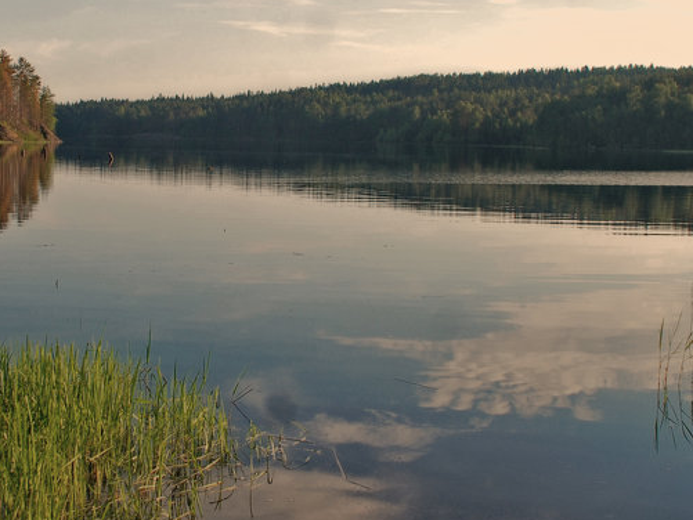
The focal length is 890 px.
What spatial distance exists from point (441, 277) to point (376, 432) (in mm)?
14928

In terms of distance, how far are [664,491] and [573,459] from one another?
1.33 m

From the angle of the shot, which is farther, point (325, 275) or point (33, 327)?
point (325, 275)

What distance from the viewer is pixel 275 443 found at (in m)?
12.8

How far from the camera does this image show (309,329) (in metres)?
20.2

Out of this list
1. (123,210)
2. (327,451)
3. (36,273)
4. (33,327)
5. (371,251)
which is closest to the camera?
(327,451)

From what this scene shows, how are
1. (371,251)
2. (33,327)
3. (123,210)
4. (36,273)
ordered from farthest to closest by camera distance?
(123,210) → (371,251) → (36,273) → (33,327)

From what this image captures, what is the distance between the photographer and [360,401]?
15181 mm

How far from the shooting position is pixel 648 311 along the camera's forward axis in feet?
78.7

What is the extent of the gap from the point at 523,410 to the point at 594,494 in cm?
348

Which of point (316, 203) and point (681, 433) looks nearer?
point (681, 433)

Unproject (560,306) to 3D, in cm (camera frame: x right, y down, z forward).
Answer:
(550, 119, 2440)

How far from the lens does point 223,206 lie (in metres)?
51.4

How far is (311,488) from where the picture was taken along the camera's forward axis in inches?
447

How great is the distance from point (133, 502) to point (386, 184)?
65788 mm

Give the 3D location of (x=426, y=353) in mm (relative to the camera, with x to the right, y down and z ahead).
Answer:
(1569, 1893, 18682)

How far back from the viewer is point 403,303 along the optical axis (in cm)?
2385

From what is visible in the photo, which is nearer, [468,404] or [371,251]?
[468,404]

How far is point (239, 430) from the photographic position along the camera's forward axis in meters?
13.2

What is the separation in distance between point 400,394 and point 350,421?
69.1 inches

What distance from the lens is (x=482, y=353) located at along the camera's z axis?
1905 cm

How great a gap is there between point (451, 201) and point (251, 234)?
72.8 feet

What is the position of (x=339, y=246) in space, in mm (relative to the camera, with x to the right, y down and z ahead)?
(-356, -522, 34853)
